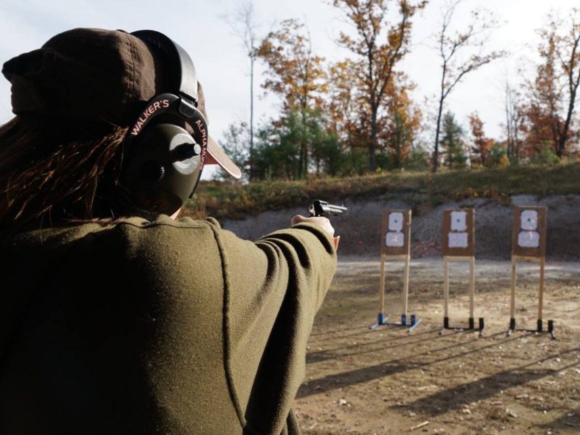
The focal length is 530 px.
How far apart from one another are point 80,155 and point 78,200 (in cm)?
7

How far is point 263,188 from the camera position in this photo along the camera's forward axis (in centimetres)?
1913

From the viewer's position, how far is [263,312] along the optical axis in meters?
0.88

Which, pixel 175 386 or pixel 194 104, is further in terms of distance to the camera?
pixel 194 104

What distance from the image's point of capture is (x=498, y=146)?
1148 inches

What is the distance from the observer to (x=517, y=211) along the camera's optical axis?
21.2 feet

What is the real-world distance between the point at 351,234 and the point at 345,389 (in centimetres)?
1195

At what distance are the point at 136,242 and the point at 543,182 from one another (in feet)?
54.5

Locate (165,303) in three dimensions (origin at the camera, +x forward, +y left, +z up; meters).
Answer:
(0.76, 0.18, -0.12)

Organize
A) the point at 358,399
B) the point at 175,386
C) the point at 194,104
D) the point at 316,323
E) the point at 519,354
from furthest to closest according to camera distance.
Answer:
the point at 316,323 → the point at 519,354 → the point at 358,399 → the point at 194,104 → the point at 175,386

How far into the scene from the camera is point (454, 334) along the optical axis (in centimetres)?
592

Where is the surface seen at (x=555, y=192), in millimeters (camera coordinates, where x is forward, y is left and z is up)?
(14879, -7388, 687)

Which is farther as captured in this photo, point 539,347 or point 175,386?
point 539,347

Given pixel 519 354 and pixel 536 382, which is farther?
pixel 519 354

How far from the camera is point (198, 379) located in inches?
31.9

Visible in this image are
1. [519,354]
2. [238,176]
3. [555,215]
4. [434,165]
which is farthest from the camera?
[434,165]

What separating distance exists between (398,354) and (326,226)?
13.9 ft

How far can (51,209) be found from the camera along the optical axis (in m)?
0.80

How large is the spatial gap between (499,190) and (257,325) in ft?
52.6

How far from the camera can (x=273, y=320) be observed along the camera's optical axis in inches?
36.4

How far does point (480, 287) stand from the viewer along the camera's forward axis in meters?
8.97

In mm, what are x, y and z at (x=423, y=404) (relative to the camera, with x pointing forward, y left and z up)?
(3847, -963, -1349)

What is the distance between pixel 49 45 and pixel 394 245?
650cm
